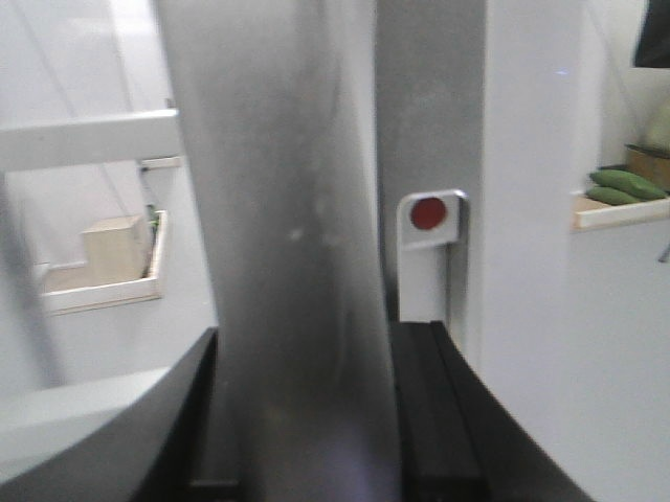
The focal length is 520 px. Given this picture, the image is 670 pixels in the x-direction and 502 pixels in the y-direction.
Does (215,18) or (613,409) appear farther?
(613,409)

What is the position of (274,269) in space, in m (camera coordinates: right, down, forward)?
(-0.007, 0.006, 0.074)

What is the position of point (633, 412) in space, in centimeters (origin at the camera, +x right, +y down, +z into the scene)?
(87.0, 51.3, 145.6)

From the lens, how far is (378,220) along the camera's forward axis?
10.23 inches

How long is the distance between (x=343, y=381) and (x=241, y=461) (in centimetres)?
1.9

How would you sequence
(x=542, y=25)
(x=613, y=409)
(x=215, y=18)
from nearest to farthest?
1. (x=215, y=18)
2. (x=542, y=25)
3. (x=613, y=409)

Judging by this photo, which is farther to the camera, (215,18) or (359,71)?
(359,71)

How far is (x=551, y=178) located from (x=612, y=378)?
1.669m

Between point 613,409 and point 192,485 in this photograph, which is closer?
point 192,485

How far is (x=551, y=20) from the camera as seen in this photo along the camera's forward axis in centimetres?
21.1

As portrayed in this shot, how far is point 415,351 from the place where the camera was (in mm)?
100

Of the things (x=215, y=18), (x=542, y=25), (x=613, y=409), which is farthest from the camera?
(x=613, y=409)

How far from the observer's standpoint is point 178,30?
0.070 metres

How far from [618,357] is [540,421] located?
1.718 meters

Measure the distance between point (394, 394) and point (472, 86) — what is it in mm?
174

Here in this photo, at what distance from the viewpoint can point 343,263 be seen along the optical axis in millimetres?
76

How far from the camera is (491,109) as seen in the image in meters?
0.219

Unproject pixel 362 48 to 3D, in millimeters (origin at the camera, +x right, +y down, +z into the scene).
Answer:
(19, -82, 236)

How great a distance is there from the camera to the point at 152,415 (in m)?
0.080

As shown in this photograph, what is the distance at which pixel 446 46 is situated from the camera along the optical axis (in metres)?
0.226

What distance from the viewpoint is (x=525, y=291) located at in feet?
0.806

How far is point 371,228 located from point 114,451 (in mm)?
48
